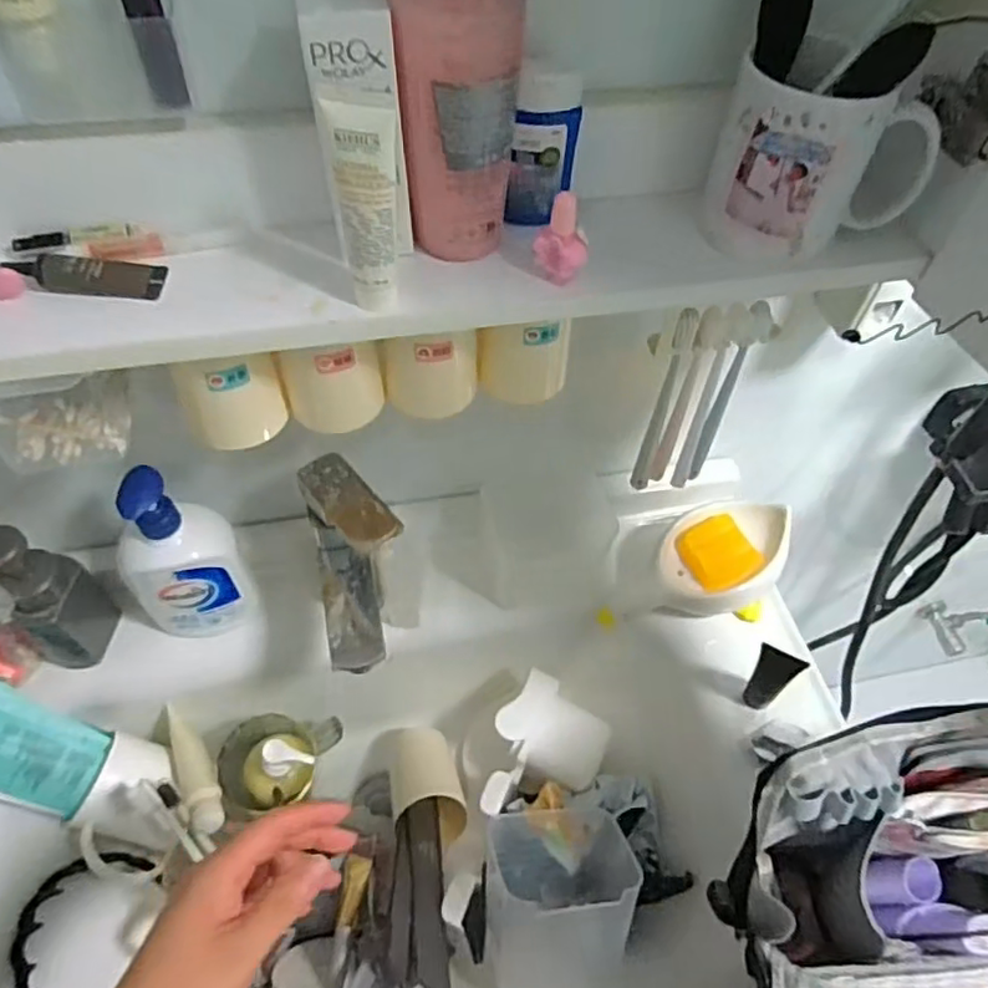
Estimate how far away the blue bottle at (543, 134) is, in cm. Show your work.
Endpoints: (553, 67), (534, 227)
Physical size ≈ 9.2 cm
Size in the image = √((553 − 534)² + (227 − 67)²) = 161 px
Focal length ≈ 720 px
Depth = focal length × physical size ÷ size in the image = 720 × 9.2 ÷ 161 = 41.1 cm
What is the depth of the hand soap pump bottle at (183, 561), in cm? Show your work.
Endpoints: (141, 464), (199, 637)
Physical size ≈ 14.5 cm
Size in the image = √((199 − 141)² + (637 − 464)²) = 182 px
Depth = focal length × physical size ÷ size in the image = 720 × 14.5 ÷ 182 = 57.4 cm
